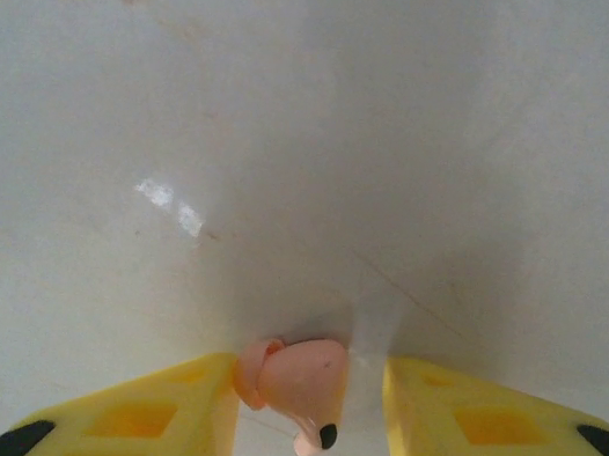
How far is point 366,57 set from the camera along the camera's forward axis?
0.225 ft

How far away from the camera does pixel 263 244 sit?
0.085 metres

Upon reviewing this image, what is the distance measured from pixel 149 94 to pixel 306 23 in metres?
0.029

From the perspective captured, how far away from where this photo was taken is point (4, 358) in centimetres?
11.0

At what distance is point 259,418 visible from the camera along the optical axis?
10.3 centimetres

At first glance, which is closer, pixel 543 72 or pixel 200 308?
pixel 543 72

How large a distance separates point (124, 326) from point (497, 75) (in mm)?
87

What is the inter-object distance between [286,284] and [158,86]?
1.67 inches

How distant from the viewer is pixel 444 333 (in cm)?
8.7

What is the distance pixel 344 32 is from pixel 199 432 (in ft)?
0.204

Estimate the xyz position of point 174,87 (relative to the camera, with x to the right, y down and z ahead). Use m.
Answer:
(-0.022, -0.024, 0.076)

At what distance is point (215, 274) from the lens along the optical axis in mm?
89

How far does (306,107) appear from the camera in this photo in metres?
0.073

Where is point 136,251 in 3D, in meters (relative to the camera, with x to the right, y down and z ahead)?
(-0.033, 0.005, 0.090)

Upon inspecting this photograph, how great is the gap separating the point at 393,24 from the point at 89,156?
58 millimetres

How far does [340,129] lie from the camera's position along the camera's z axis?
74 millimetres

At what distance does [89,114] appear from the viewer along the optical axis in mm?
80

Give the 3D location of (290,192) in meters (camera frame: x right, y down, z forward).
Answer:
(-0.003, -0.006, 0.080)

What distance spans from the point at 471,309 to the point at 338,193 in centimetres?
3.3
